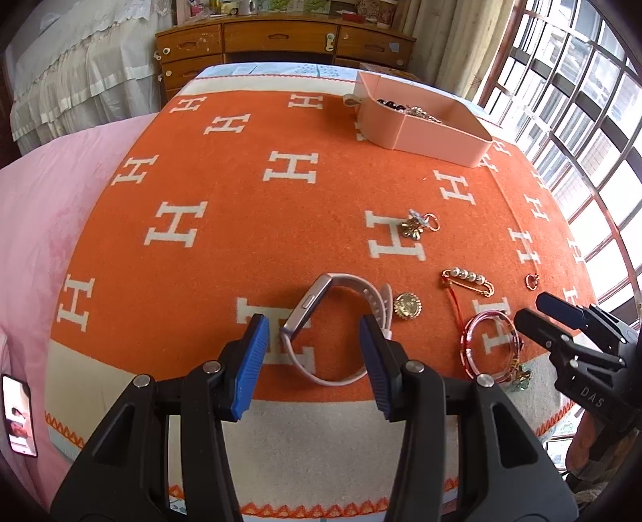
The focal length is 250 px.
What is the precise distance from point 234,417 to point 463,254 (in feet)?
0.67

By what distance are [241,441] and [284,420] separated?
0.03m

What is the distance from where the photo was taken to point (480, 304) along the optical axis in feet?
0.53

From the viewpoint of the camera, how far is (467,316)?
0.16 meters

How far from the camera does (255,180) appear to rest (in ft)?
0.67

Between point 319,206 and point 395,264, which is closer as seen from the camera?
point 395,264

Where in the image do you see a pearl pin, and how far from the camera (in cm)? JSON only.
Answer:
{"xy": [468, 281], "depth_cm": 17.2}

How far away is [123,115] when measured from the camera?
0.86 metres

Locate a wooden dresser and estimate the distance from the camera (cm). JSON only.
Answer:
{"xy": [281, 44], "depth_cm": 78.3}

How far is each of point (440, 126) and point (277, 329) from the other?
9.93 inches

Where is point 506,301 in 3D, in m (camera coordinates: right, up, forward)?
(0.168, -0.043, 0.166)

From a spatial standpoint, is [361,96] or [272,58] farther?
[272,58]

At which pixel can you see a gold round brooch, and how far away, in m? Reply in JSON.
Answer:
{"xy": [407, 306], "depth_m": 0.154}

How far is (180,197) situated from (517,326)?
0.30 metres

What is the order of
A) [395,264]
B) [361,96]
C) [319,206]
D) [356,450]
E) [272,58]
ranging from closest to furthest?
[356,450], [395,264], [319,206], [361,96], [272,58]

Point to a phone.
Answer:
(18,414)

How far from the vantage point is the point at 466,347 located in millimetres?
139

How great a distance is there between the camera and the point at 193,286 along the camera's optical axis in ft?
0.49

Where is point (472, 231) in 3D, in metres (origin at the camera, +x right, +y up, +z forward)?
(0.151, 0.020, 0.201)

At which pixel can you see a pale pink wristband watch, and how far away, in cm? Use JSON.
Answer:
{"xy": [341, 317], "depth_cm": 15.1}

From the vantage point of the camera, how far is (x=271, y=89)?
0.31 metres

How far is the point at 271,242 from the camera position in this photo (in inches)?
6.82
